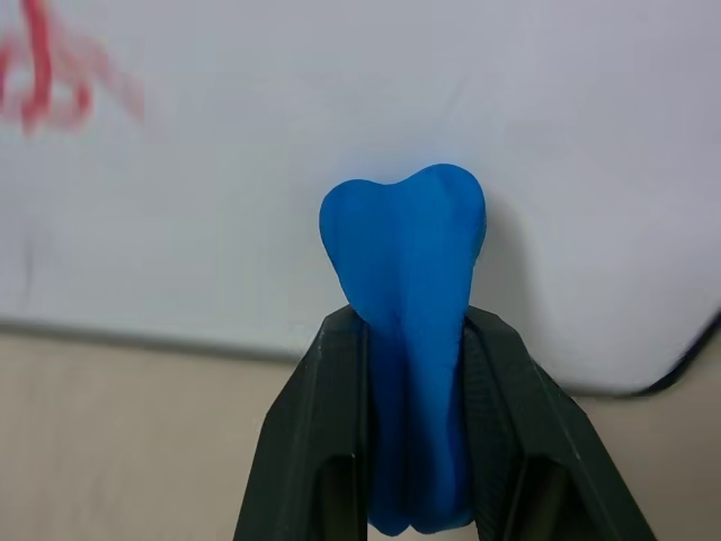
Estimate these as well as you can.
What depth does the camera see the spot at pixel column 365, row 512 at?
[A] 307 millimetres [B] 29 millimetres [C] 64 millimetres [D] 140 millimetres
[C]
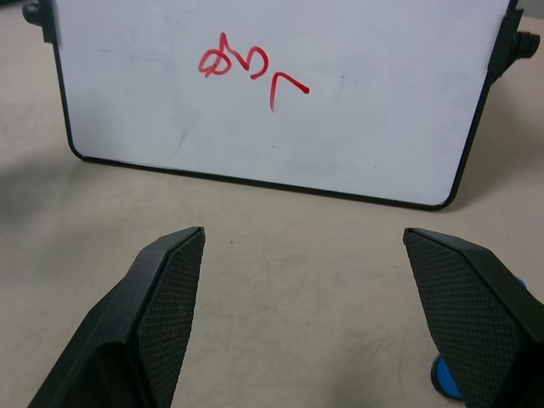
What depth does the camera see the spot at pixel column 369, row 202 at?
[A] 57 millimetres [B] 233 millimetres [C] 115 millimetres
[B]
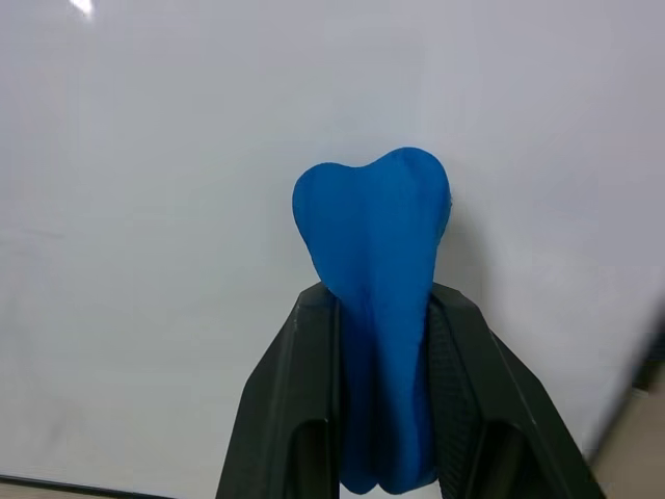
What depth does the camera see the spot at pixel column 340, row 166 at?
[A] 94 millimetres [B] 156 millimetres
[A]
